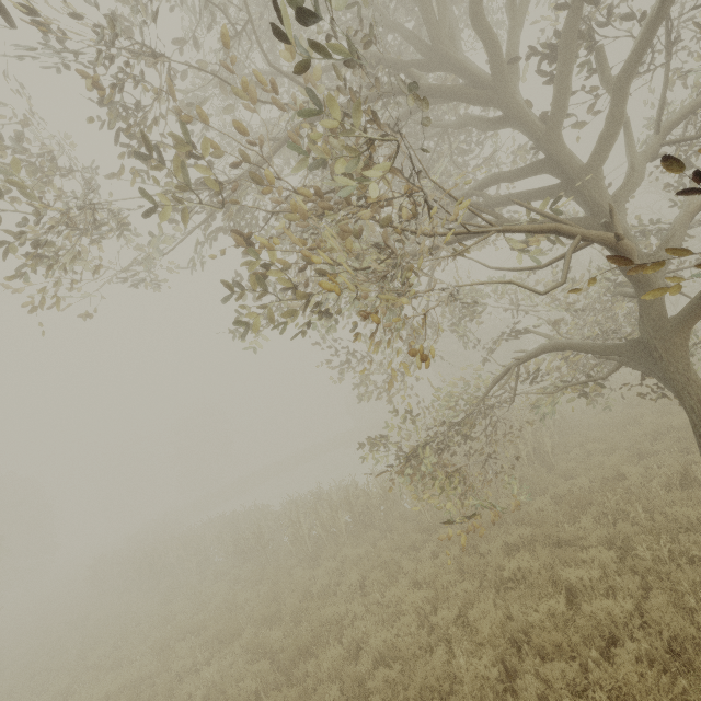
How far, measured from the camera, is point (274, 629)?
339 inches

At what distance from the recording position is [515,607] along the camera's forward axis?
19.6 ft

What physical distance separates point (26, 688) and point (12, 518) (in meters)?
29.2

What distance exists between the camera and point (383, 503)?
12.2 metres

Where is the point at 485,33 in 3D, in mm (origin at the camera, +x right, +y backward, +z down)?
(2029, -5258, -4757)

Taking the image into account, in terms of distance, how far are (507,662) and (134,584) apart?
1981 centimetres

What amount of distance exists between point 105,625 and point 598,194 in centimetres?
2110

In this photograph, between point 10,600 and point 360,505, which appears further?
point 10,600

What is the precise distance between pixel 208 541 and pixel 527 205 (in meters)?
19.8

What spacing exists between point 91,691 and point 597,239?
48.9 feet

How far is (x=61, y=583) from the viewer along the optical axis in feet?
96.8

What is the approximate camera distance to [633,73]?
15.7ft

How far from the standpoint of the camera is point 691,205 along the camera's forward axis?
217 inches

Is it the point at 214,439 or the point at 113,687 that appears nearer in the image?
the point at 113,687

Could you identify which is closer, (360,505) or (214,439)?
(360,505)

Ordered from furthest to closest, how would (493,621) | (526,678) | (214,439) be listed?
(214,439)
(493,621)
(526,678)

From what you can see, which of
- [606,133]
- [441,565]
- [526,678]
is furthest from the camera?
[441,565]

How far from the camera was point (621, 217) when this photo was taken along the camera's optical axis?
549 cm

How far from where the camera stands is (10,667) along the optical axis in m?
14.1

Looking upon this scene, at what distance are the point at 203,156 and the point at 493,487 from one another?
11.3 m
